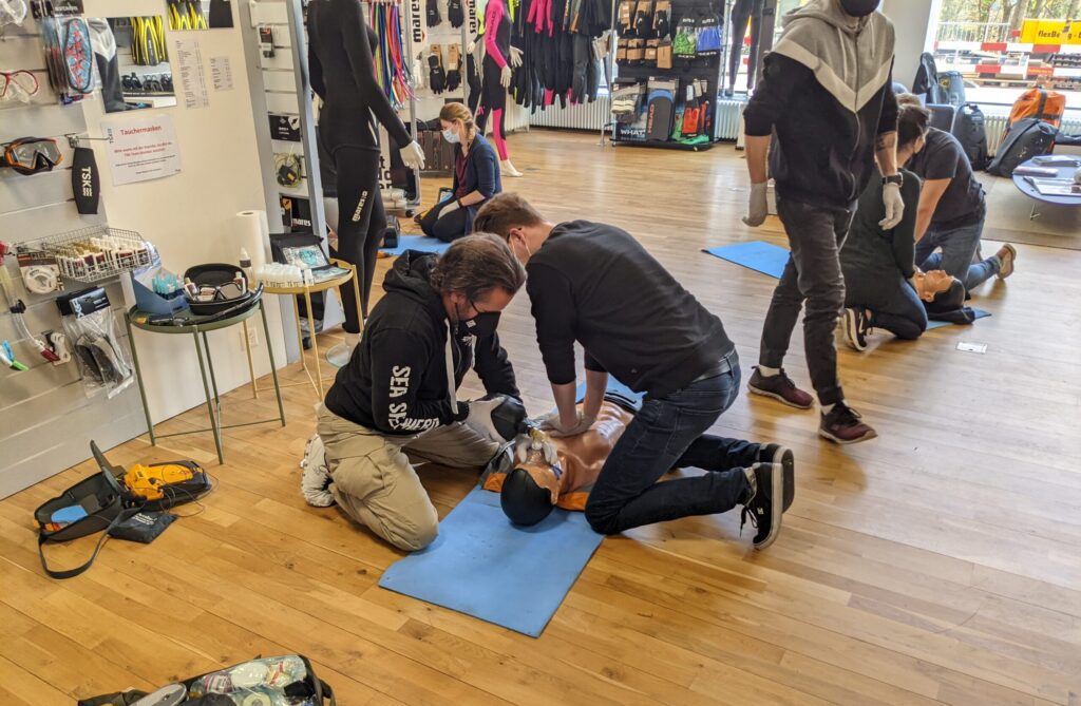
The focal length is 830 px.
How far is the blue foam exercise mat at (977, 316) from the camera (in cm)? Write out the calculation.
Endpoints: (928, 322), (992, 313)
Physical size ≈ 35.2 cm
Size in the image = √((992 − 928)² + (322 − 313)²) = 65 px
Distance = focal length × physical size ÷ size in the image = 830 × 35.2 ÷ 65 = 449.5 cm
